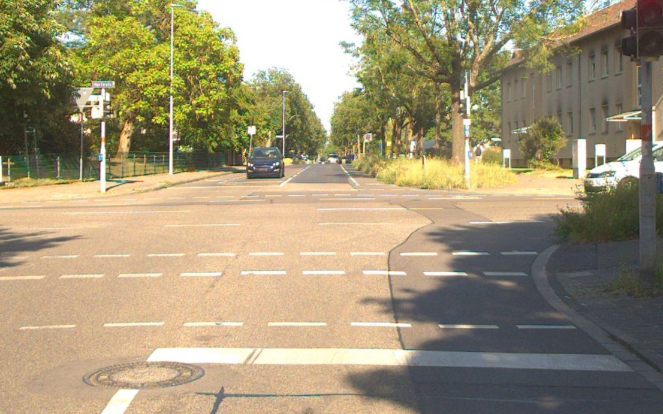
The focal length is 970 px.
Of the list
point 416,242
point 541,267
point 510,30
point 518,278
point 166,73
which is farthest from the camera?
point 166,73

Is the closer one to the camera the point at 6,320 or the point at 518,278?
the point at 6,320

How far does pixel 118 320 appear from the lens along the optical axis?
8.42 meters

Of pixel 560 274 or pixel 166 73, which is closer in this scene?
pixel 560 274

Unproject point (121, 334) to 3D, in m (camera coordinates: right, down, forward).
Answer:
(-1.67, 0.96, 7.83)

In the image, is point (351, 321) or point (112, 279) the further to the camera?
point (112, 279)

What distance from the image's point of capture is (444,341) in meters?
7.46

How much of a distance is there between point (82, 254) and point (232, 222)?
18.0 feet

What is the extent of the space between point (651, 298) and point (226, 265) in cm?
521

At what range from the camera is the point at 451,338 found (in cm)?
763

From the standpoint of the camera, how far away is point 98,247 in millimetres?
14580

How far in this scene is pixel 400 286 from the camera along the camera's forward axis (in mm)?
10216

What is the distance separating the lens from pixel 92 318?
337 inches

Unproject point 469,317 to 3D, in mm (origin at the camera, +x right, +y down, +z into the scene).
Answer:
(1215, 927, 8600)

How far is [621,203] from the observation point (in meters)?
14.7

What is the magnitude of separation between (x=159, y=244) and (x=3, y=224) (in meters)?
5.97

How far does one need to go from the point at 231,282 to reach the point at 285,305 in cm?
156

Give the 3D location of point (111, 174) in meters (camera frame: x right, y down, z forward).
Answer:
(-8.83, -1.24, 39.16)

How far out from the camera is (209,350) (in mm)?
7129

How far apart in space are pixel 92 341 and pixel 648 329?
4.43 m

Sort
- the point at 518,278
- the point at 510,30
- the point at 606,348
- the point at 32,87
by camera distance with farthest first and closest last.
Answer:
the point at 510,30
the point at 32,87
the point at 518,278
the point at 606,348

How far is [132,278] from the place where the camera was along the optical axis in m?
11.1

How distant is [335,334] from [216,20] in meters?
55.1
